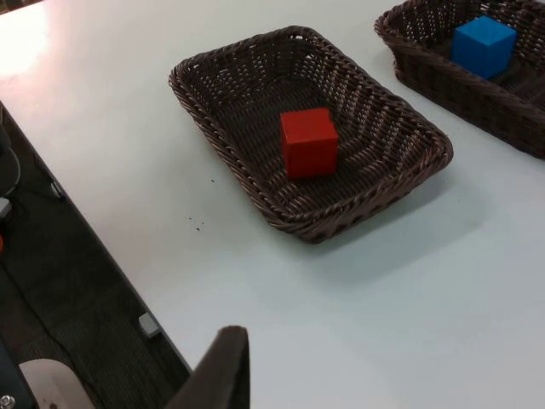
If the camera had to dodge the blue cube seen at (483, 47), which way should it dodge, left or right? left
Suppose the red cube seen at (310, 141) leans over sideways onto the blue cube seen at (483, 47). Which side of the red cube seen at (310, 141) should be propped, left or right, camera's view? right
